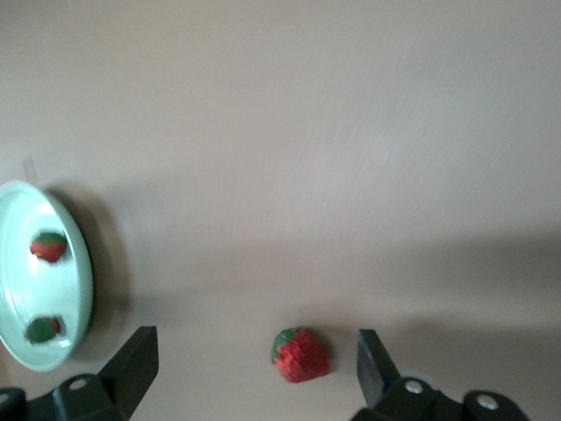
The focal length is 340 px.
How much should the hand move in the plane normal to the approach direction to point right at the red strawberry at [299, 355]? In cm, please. 2.2 centimetres right, 4.0 centimetres down
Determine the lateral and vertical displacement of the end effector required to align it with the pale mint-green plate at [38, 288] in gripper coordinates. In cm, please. 26.8 centimetres left, 5.4 centimetres down
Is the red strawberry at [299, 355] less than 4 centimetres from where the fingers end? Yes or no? no
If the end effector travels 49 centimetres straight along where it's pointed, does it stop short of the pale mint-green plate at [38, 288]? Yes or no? no
